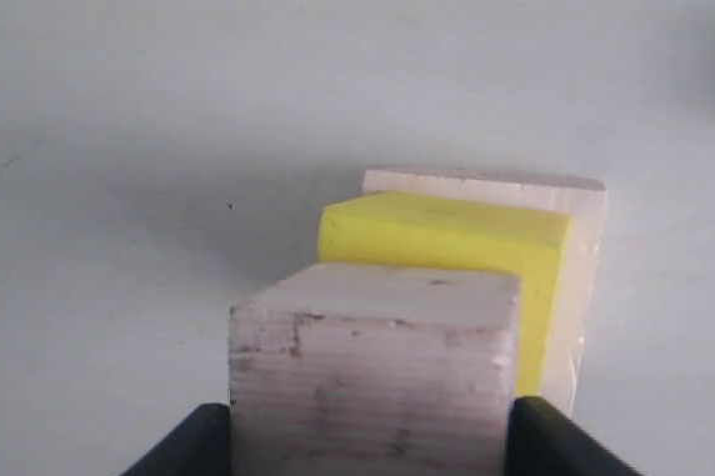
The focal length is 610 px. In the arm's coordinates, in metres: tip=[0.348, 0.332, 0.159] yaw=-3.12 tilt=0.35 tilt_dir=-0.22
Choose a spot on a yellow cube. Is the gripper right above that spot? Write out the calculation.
Yellow cube: pixel (393, 228)
Spot straight below the gripper: (372, 448)
Gap right in the picture ≈ -0.009 m, ignoring height (the point only appears right of the landing spot because of the viewpoint)
Gap up in the picture ≈ 0.035 m
Picture right, in the arm's axes = (cos(yaw), sin(yaw)) = (cos(-3.12), sin(-3.12)) = (-1.000, -0.022)
Picture up, in the arm's axes = (-sin(yaw), cos(yaw)) = (0.022, -1.000)
Move = gap right * picture right + gap up * picture up = -0.009 * (-1.000, -0.022) + 0.035 * (0.022, -1.000) = (0.010, -0.035) m
New position = tip + move = (0.348, 0.332) + (0.010, -0.035) = (0.358, 0.297) m
Distance to move = sqrt(0.010^2 + (-0.035)^2) = 0.036 m
Lined up (within 0.02 m)? 0.036 >= 0.02, so no
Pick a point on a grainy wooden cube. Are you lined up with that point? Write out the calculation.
Grainy wooden cube: pixel (373, 371)
Spot straight below the gripper: (372, 448)
Gap right in the picture ≈ 0.002 m
Gap up in the picture ≈ 0.021 m
Picture right, in the arm's axes = (cos(yaw), sin(yaw)) = (cos(-3.12), sin(-3.12)) = (-1.000, -0.022)
Picture up, in the arm's axes = (-sin(yaw), cos(yaw)) = (0.022, -1.000)
Move = gap right * picture right + gap up * picture up = 0.002 * (-1.000, -0.022) + 0.021 * (0.022, -1.000) = (-0.002, -0.021) m
New position = tip + move = (0.348, 0.332) + (-0.002, -0.021) = (0.346, 0.311) m
Distance to move = sqrt((-0.002)^2 + (-0.021)^2) = 0.021 m
Lined up (within 0.02 m)? 0.021 >= 0.02, so no
